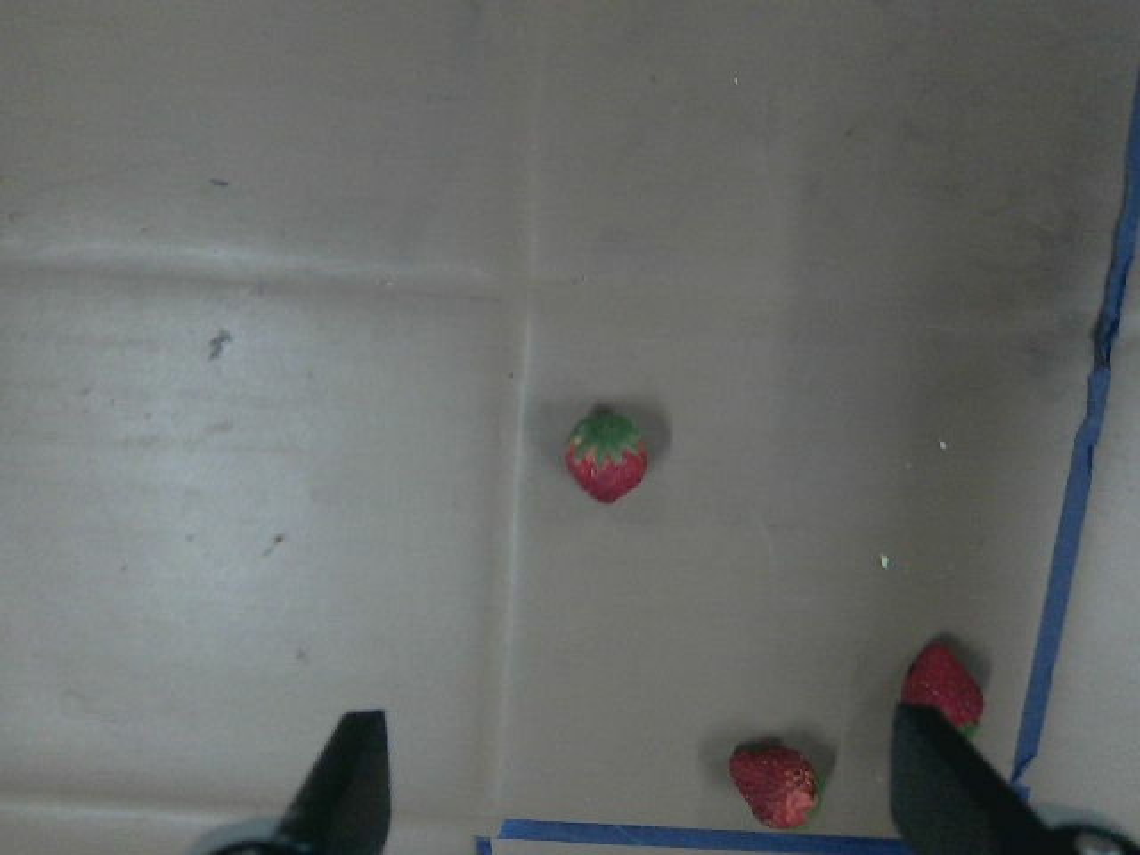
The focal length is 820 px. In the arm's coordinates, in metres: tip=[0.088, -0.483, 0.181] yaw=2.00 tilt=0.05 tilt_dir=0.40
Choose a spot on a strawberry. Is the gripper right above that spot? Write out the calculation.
Strawberry: at (608, 458)
Where the gripper would land: (605, 505)
Offset right in the image ≈ 0.000 m
Offset up in the image ≈ 0.024 m
Image right, in the arm's axes = (cos(yaw), sin(yaw)) = (cos(2.00), sin(2.00)) = (-0.416, 0.909)
Image up, in the arm's axes = (-sin(yaw), cos(yaw)) = (-0.909, -0.416)
Move = offset right × image right + offset up × image up = 0.000 × (-0.416, 0.909) + 0.024 × (-0.909, -0.416) = (-0.022, -0.010) m
Goal = tip + move = (0.088, -0.483) + (-0.022, -0.010) = (0.066, -0.493) m
Distance to move = √((-0.022)² + (-0.010)²) = 0.024 m
Lined up (within 0.02 m)? 0.024 ≥ 0.02, so no
